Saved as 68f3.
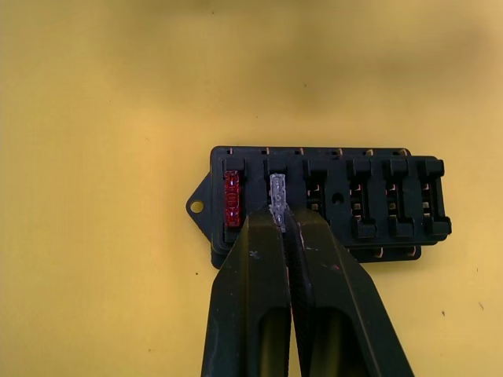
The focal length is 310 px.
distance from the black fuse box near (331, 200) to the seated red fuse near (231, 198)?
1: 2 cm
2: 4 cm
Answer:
2
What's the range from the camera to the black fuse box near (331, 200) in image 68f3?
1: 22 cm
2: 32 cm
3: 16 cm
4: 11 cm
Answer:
4
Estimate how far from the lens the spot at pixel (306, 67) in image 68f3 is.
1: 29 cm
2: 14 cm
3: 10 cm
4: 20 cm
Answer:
2
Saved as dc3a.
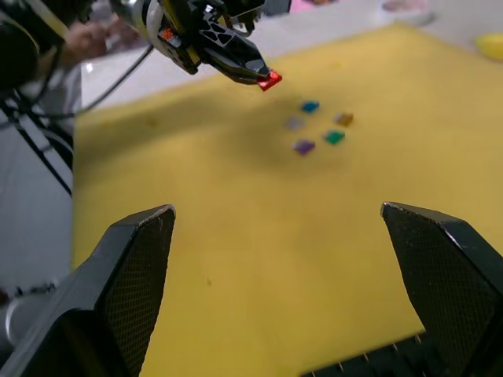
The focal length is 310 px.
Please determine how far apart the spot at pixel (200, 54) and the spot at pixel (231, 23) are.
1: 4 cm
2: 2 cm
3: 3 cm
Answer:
1
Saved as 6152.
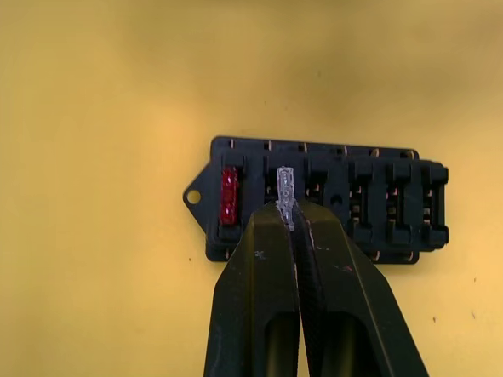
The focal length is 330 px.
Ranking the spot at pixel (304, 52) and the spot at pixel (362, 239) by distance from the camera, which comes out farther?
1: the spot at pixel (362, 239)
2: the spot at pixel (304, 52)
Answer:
2
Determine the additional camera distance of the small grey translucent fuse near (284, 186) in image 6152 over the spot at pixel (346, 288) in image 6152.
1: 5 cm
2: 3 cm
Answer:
1
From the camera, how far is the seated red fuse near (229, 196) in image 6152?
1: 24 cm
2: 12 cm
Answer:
2
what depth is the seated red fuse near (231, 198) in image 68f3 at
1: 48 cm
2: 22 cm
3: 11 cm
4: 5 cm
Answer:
3
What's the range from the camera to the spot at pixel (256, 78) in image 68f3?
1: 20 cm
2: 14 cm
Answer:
2
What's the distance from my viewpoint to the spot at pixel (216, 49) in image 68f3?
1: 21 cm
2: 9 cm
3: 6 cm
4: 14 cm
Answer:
4
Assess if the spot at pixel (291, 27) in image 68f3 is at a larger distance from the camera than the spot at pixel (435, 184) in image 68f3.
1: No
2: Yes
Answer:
2
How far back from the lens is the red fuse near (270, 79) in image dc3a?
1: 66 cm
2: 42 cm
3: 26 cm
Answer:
3
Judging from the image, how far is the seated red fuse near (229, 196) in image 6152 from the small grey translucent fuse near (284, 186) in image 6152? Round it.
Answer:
2 cm
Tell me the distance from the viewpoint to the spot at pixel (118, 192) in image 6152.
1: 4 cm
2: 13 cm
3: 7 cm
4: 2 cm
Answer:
2
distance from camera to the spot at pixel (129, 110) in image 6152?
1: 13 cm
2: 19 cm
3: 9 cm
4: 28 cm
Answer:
1
